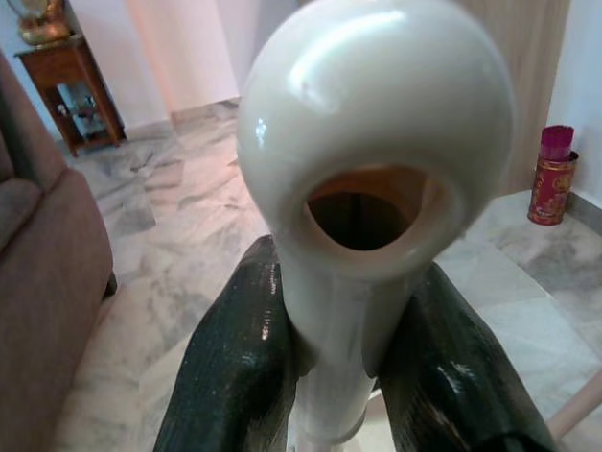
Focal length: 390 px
From where the picture was taken, the point at 318,147 is about 5.6 centimeters away.
The direct distance between the point at 562,383 and the point at 355,335 works out to 101.9 centimeters.
Looking at the point at 555,390 and the point at 515,22, what sits nearer the lens is the point at 555,390.
distance from the point at 515,22 to the point at 318,147 is roughly 129.9 centimeters
The z-distance from the camera to the point at 562,383 is 85.0 centimeters.
The direct distance between the point at 555,390 and the point at 516,16 works out to 95.6 centimeters.
Seen from the camera, of the point at 355,335 and the point at 516,16 the further one is the point at 516,16.
